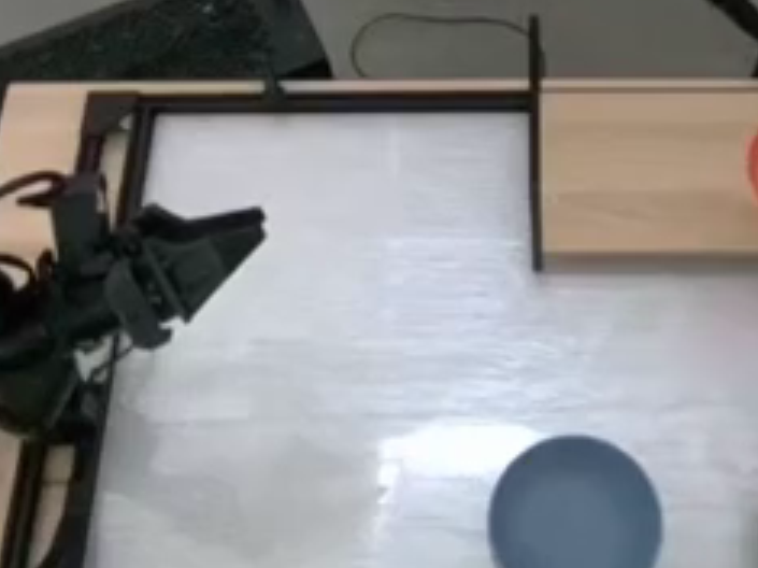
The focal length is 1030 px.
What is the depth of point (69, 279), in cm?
68.3
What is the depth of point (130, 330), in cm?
63.3
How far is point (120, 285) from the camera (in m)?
0.62
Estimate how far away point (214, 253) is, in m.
0.69
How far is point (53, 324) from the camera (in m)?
0.69
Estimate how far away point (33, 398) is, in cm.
90.0
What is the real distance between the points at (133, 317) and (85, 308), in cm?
7.7
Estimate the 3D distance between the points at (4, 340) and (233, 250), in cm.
16.2
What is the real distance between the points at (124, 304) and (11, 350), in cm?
11.7
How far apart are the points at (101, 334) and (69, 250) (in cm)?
6.3
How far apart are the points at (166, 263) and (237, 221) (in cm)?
8.5
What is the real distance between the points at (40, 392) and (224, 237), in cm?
34.2
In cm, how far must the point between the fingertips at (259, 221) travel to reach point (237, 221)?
3.1
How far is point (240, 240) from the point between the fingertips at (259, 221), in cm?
3.6
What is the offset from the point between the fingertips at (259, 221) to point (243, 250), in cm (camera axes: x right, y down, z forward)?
-0.4, 2.0, -3.1
